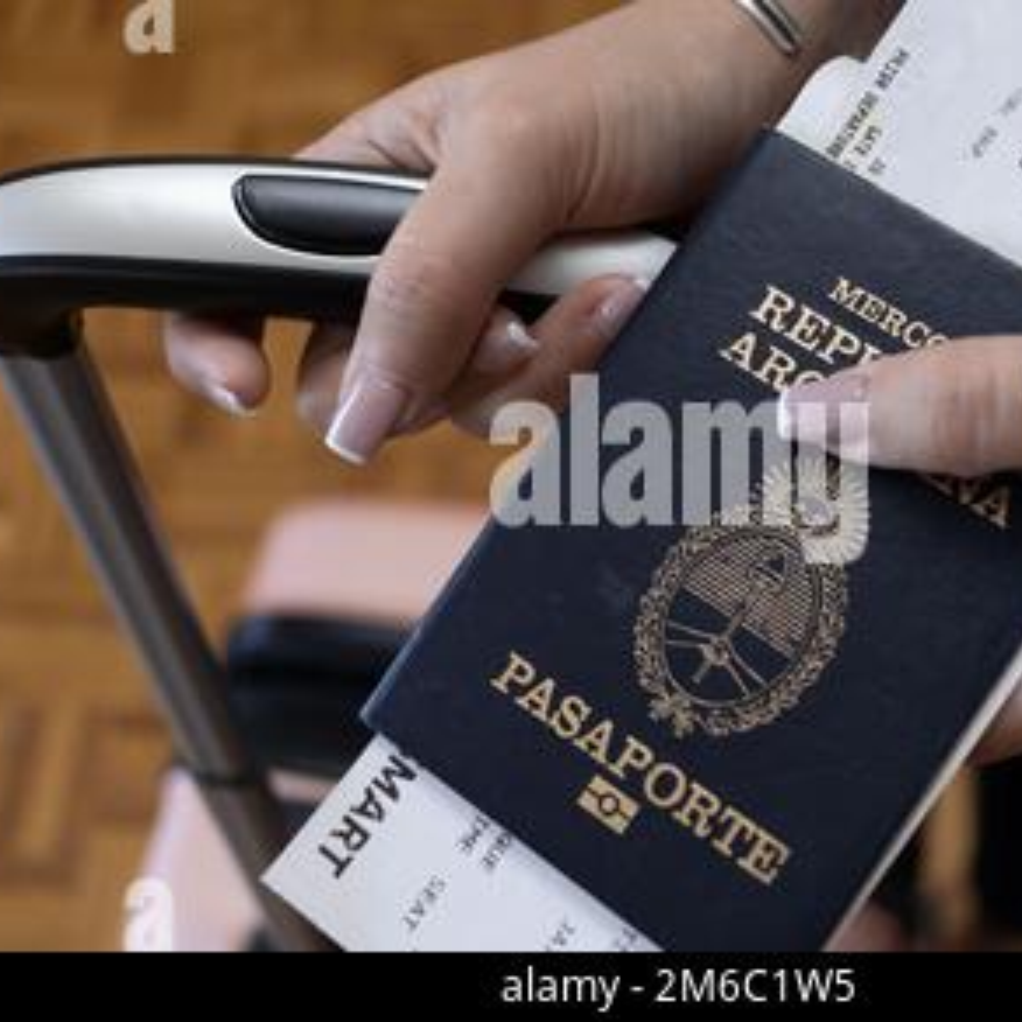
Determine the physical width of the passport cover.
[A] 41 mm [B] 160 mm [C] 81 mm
[C] 81 mm
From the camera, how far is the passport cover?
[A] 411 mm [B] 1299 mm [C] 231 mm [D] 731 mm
[A] 411 mm
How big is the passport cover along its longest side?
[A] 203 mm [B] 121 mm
[B] 121 mm
